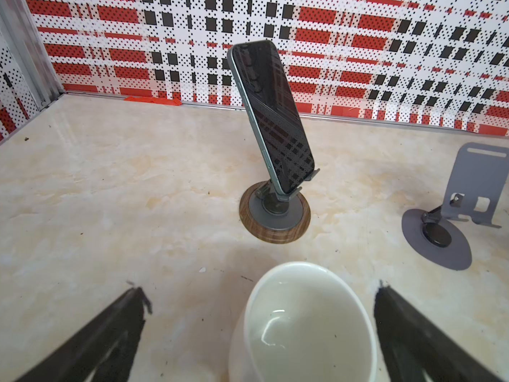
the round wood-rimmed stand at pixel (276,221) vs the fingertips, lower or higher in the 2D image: higher
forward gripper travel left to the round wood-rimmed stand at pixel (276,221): 17 cm
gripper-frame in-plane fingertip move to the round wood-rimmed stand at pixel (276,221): 2 cm to the right, 10 cm down
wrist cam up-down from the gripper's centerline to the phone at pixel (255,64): 6 cm up
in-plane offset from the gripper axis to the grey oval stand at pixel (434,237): 23 cm to the right, 13 cm down
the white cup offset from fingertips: 4 cm to the right, 14 cm down, 5 cm forward
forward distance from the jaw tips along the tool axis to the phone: 19 cm
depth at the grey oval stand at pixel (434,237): 31 cm
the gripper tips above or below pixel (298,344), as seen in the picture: above
